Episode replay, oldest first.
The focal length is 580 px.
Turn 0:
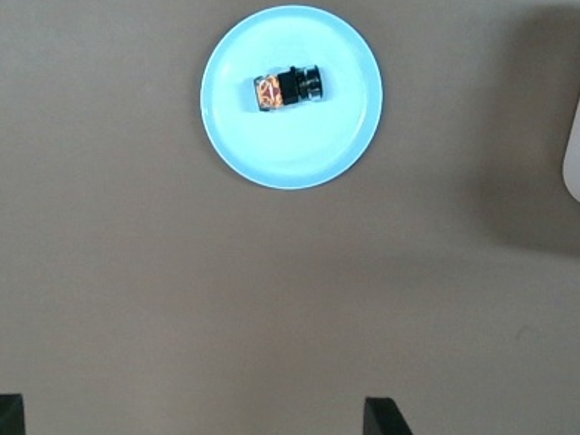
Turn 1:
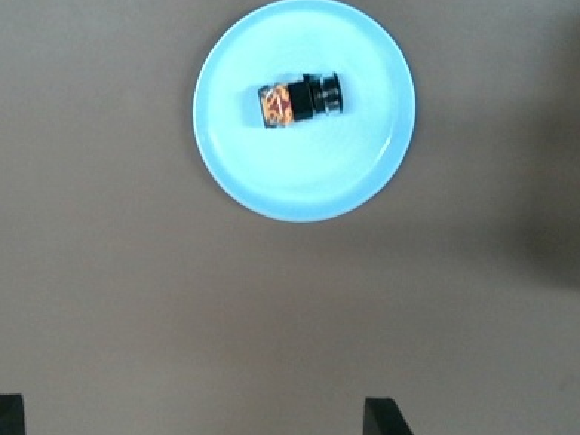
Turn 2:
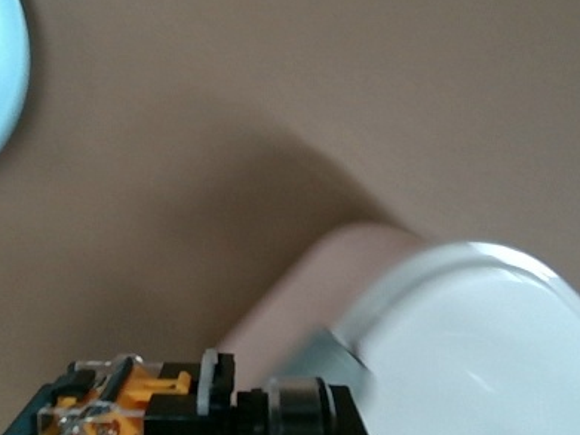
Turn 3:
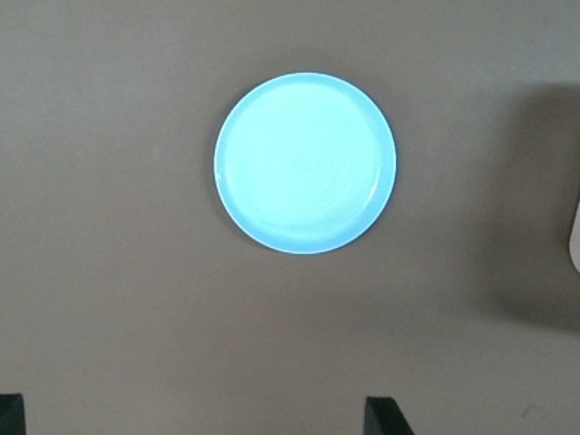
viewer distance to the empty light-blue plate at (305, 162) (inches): 24.0
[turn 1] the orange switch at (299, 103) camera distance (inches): 18.6
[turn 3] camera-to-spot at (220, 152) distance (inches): 23.4
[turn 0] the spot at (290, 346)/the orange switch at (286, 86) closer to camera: orange switch at (286, 86)
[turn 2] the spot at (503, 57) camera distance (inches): 15.6
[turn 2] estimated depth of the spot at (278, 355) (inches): 12.5
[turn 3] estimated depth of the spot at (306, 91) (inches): 23.6
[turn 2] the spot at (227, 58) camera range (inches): 14.0
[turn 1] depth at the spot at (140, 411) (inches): 22.6
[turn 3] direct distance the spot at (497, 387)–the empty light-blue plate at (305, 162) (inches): 12.9
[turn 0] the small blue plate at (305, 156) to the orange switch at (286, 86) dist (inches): 3.1
